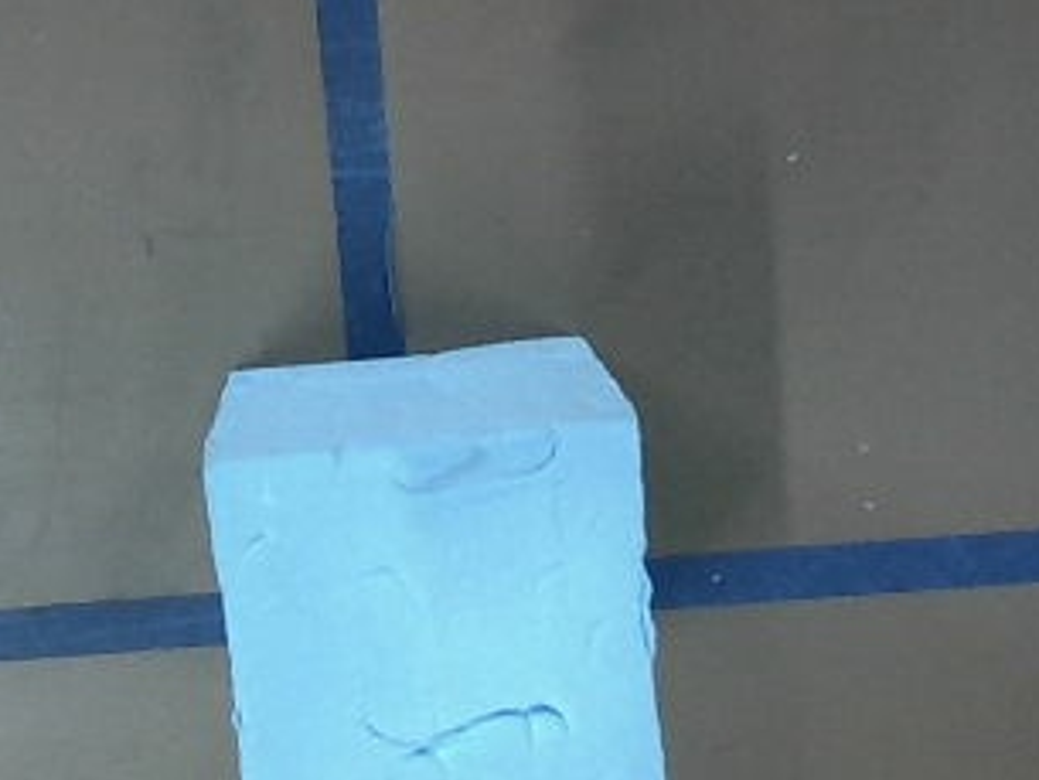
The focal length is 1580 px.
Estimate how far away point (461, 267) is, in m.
0.26
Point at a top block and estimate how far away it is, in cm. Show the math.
Position in the image: (424, 519)
Opposite edges: (226, 619), (646, 575)
Apparent size = √((646 − 226)² + (619 − 575)²) = 422 px
True size ≈ 5.7 cm
Distance = focal length × true size ÷ apparent size = 1580 × 5.7 ÷ 422 = 21.3 cm
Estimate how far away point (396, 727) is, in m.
0.22
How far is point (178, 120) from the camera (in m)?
0.26
